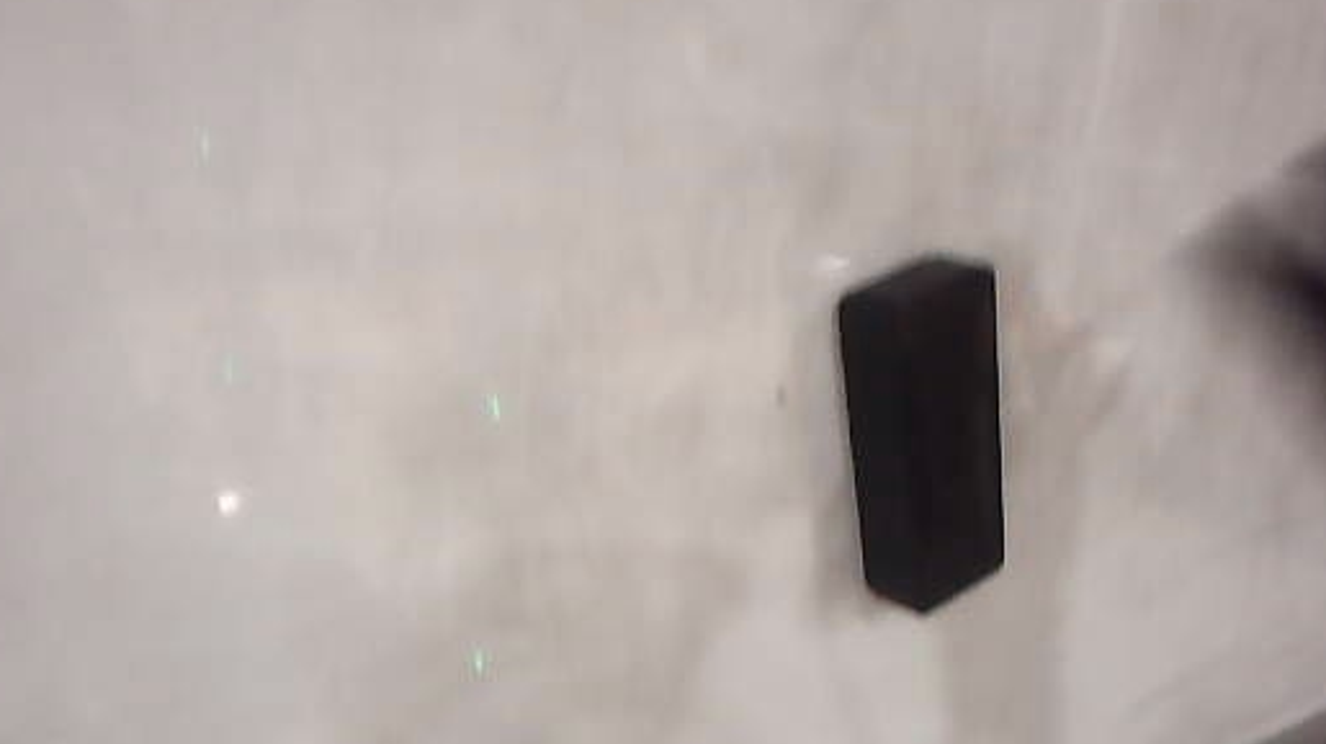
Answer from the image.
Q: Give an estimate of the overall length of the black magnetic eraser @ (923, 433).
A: Approximately 13.4 centimeters
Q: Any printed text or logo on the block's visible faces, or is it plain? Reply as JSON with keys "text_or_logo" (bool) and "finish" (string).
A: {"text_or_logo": false, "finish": "plain"}
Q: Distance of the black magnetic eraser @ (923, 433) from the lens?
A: Approximately 41.2 centimeters
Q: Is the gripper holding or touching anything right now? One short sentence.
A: No, it doesn't appear to be holding or touching anything.
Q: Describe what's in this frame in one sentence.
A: A black, elongated block sits against a pale greyish surface with a few small bright and greenish specks of light, and a blurry dark shape shows at the right edge.
